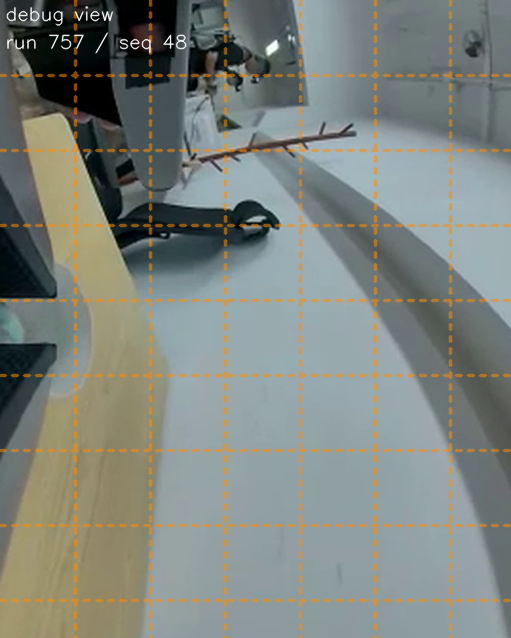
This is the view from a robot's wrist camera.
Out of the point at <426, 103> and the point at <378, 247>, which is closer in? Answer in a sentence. From the camera's viewpoint, the closer of the point at <426, 103> and the point at <378, 247> is the point at <378, 247>.
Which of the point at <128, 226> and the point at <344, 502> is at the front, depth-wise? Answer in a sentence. Checking the point at <128, 226> against the point at <344, 502>, the one with less depth is the point at <344, 502>.
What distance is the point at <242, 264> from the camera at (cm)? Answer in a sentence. Seen from the camera, the point at <242, 264> lies at a depth of 108.1cm.
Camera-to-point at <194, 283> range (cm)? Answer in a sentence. In camera coordinates, the point at <194, 283> has a depth of 102.7cm.
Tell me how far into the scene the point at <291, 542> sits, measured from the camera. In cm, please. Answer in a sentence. From the viewpoint of this photo, the point at <291, 542> is 43.0cm away.
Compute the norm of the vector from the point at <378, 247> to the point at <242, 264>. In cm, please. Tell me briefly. The point at <378, 247> and the point at <242, 264> are 51.0cm apart.
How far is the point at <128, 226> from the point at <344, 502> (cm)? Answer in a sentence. distance from the point at <128, 226> to the point at <344, 502> is roughly 104.5cm
